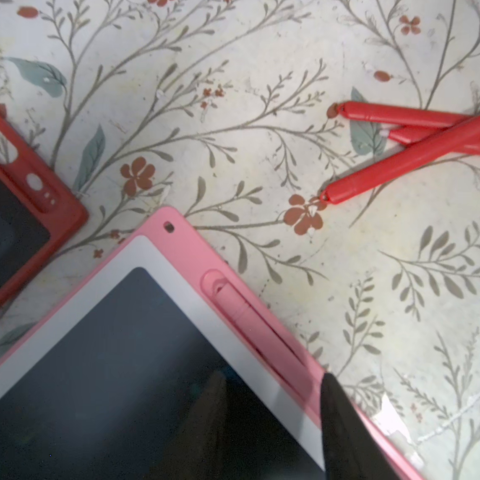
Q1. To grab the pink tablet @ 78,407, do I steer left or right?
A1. Left

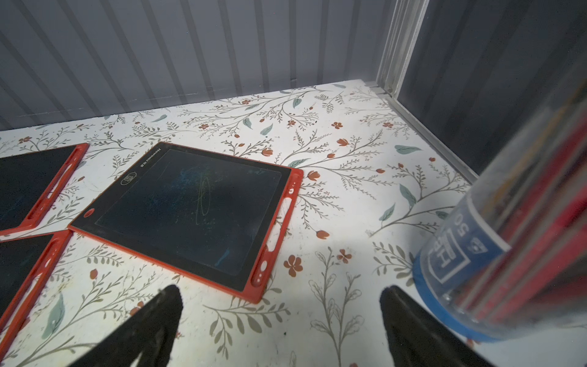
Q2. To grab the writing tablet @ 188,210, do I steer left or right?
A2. Left

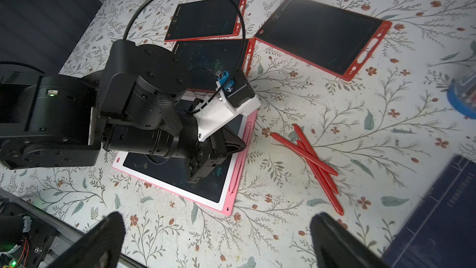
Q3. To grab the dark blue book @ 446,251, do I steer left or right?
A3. Right

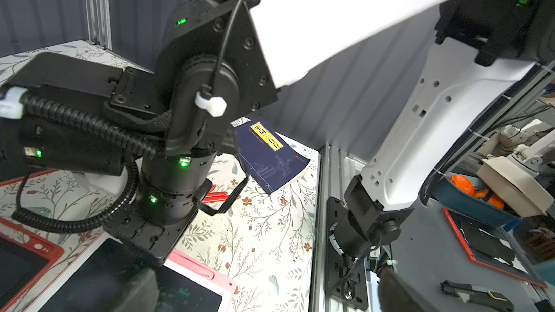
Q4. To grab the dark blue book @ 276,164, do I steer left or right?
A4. Right

